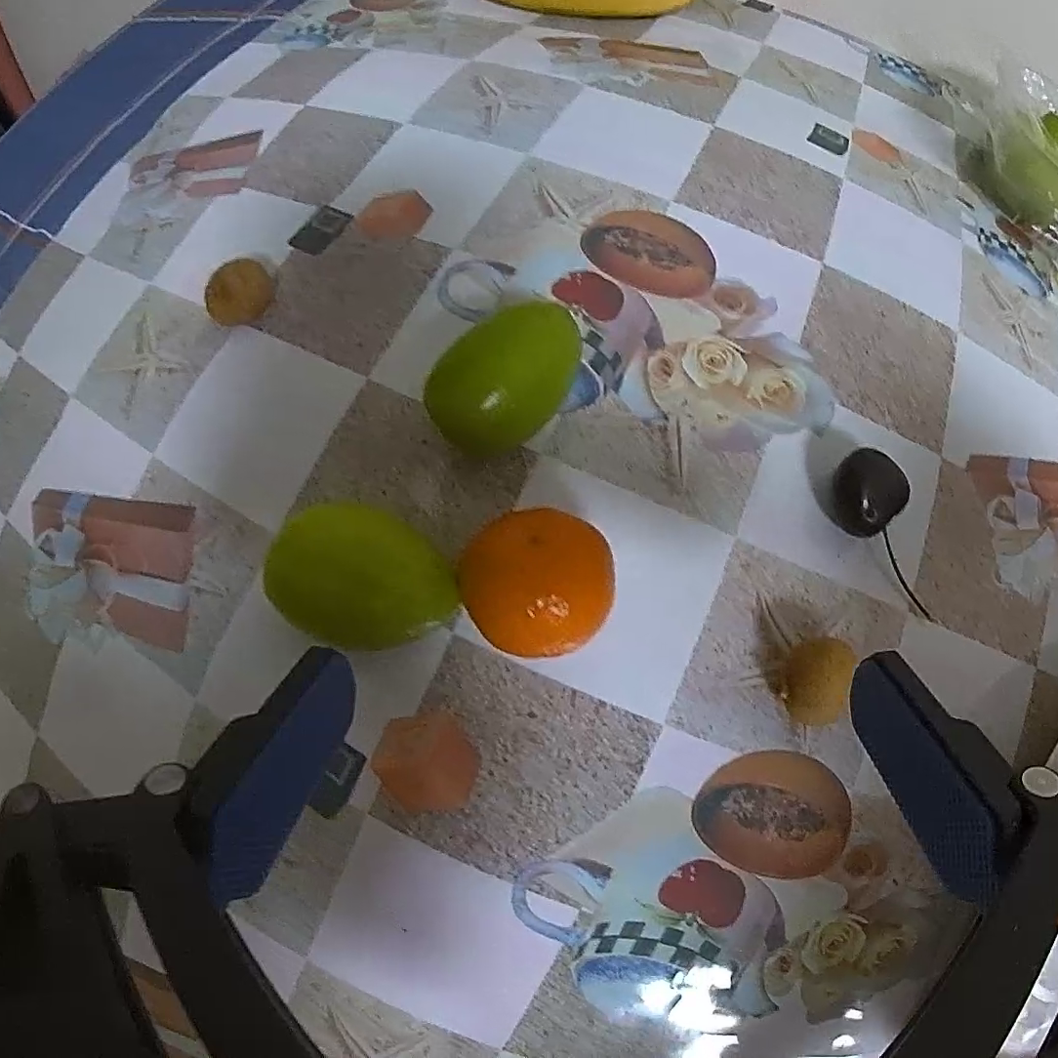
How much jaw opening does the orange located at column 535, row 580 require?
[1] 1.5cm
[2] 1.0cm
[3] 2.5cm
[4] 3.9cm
[4] 3.9cm
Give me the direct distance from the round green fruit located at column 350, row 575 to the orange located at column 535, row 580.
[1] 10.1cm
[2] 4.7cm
[2] 4.7cm
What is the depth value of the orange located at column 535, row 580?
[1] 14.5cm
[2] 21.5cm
[1] 14.5cm
